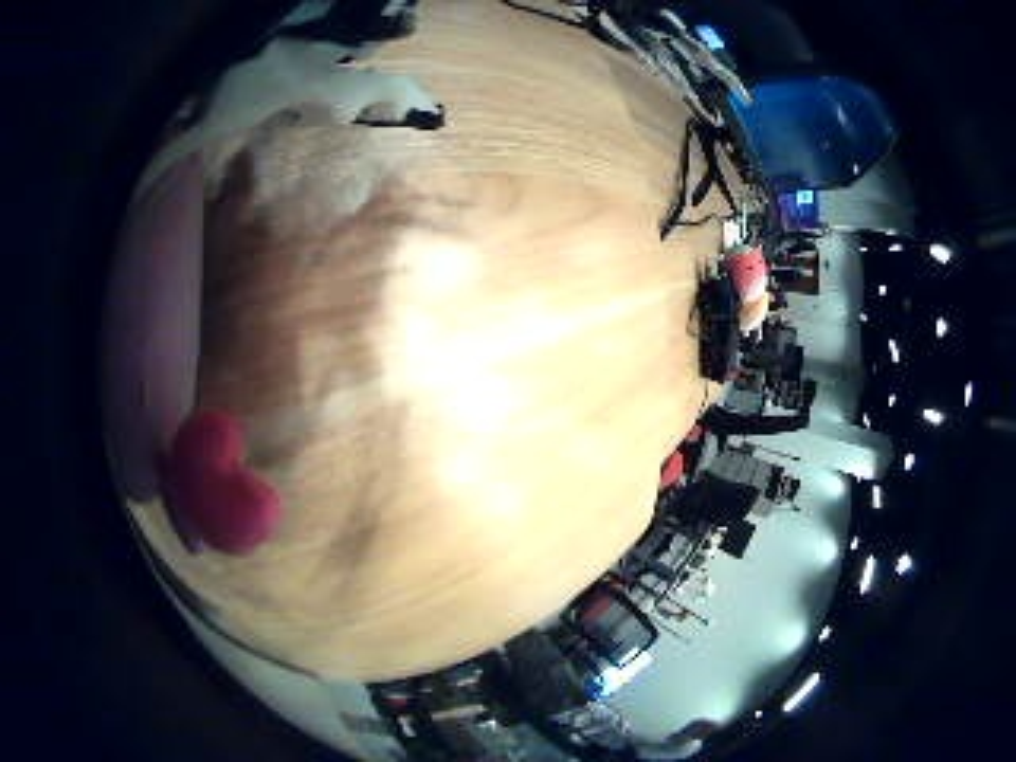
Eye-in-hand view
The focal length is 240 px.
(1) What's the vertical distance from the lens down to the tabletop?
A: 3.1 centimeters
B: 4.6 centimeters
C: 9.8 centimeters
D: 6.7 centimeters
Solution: C
